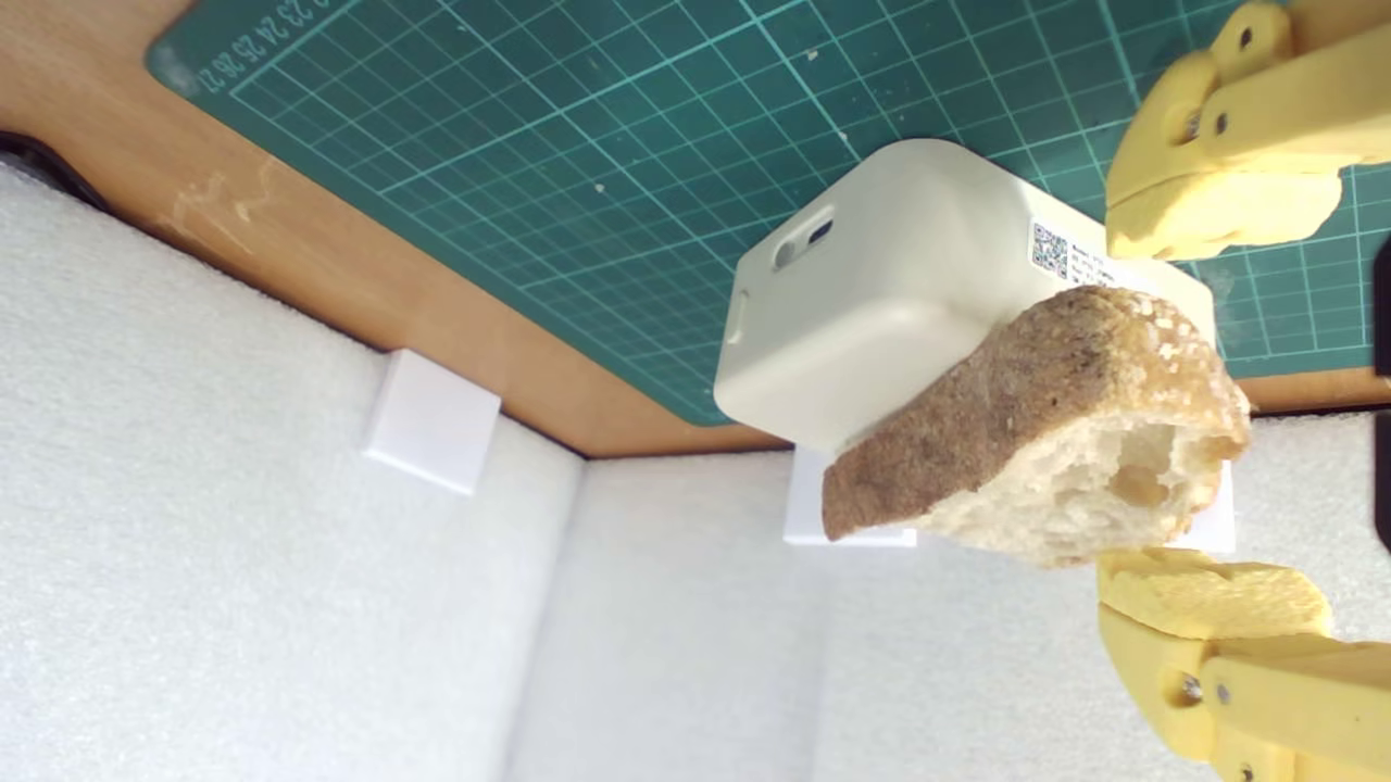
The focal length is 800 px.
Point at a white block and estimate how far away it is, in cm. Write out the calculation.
Position in the image: (431, 414)
Edges: (377, 399), (489, 443)
Size in the image = √((489 - 377)² + (443 - 399)²) = 120 px
True size ≈ 7.7 cm
Depth = focal length · true size / size in the image = 800 · 7.7 / 120 = 51.3 cm
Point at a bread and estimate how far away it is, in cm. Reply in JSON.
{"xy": [1108, 487], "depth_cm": 23.2}
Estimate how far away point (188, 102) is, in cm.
29.4
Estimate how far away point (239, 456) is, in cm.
41.2
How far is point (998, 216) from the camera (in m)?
0.232
